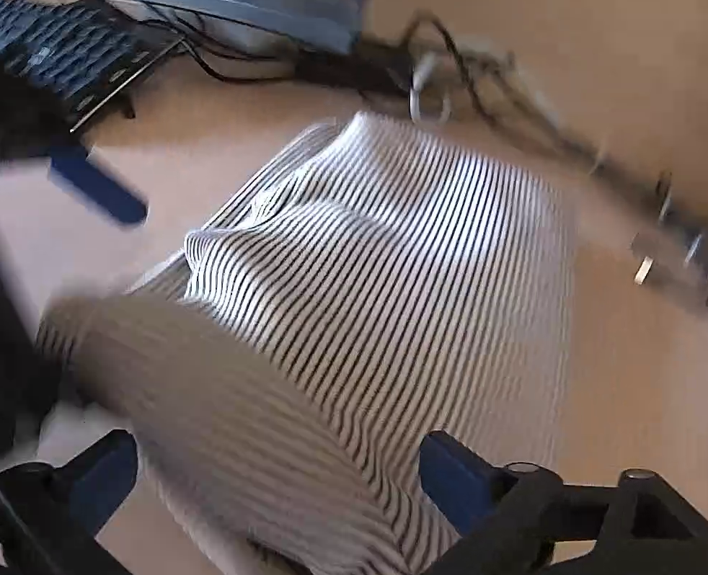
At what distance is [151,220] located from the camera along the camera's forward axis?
29.8cm

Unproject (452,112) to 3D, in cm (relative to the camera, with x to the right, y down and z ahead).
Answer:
(9.5, -16.4, 48.1)

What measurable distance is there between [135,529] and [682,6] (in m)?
0.527

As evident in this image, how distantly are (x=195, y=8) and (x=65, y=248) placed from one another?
0.663 ft

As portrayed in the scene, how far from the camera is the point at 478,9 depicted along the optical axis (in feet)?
1.453

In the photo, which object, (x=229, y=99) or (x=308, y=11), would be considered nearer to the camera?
(x=308, y=11)

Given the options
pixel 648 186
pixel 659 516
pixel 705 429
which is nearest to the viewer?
pixel 659 516

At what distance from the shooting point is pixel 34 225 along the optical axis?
27.4 cm

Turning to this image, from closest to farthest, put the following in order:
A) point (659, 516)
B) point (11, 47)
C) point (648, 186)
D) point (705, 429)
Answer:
point (659, 516) < point (705, 429) < point (11, 47) < point (648, 186)

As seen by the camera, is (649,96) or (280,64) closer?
(649,96)

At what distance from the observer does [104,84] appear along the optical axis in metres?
0.349

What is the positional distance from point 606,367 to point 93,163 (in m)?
0.297

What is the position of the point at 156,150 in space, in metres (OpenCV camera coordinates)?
(-0.136, -0.097, 0.351)

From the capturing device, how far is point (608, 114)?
17.20 inches

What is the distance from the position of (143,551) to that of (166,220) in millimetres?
192

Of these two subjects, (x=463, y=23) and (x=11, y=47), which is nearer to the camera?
(x=11, y=47)

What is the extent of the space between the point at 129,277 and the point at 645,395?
304 millimetres

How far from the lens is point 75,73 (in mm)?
344

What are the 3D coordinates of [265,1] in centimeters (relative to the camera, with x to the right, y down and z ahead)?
(-5.3, -19.2, 32.0)

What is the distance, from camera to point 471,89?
1.474ft

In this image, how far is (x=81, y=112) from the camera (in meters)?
0.335

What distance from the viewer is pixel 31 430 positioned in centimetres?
12.7

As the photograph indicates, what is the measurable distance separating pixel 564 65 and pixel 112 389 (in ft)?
1.506
